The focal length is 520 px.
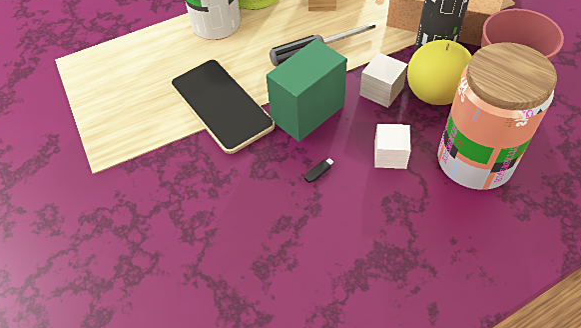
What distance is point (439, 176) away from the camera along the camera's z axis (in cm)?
61.2

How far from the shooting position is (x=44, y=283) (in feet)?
1.819

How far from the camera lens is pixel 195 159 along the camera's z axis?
2.104 ft

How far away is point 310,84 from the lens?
59.2 cm

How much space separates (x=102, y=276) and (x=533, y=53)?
19.51 inches

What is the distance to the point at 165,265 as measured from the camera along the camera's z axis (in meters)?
0.561

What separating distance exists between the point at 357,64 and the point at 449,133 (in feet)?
0.658

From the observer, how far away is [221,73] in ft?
2.332

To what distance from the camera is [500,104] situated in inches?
19.16

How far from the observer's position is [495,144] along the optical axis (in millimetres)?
525

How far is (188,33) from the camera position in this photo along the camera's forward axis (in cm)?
77.4

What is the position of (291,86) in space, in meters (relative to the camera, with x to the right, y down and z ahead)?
(0.001, -0.088, 0.591)

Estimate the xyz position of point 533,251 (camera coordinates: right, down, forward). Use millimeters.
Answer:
(254, 92, 553)

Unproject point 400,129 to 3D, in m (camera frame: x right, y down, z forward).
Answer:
(0.127, -0.040, 0.607)
